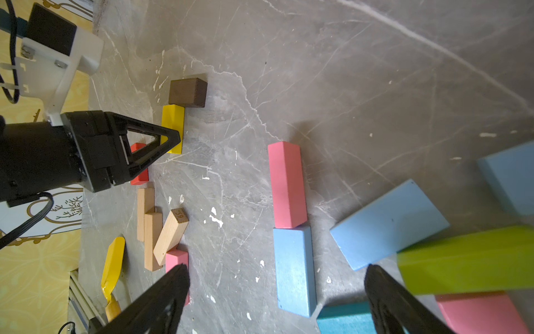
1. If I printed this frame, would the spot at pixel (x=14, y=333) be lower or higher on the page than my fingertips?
lower
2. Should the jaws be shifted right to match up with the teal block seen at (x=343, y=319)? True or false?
true
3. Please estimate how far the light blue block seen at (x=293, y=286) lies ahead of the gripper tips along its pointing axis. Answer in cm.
about 3.1 cm
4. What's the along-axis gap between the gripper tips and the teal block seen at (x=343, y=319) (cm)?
about 0.8 cm
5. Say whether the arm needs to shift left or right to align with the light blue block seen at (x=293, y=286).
right
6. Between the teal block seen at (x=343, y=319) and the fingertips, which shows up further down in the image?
the teal block seen at (x=343, y=319)
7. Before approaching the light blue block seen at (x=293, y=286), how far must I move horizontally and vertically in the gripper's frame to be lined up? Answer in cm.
right: 1.6 cm, down: 5.5 cm
